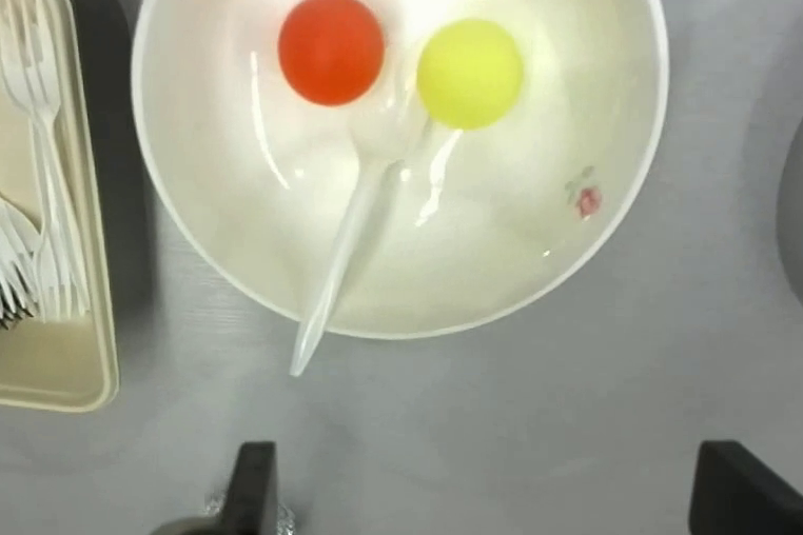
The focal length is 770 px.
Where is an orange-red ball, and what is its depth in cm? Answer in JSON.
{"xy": [331, 43], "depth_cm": 27.4}
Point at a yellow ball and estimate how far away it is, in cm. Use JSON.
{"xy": [471, 67], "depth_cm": 28.3}
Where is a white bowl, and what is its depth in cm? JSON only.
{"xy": [476, 246], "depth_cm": 32.7}
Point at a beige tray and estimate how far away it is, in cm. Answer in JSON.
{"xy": [40, 364], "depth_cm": 39.4}
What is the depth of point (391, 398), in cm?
43.0
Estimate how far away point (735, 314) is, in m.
0.377
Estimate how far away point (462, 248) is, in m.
0.331
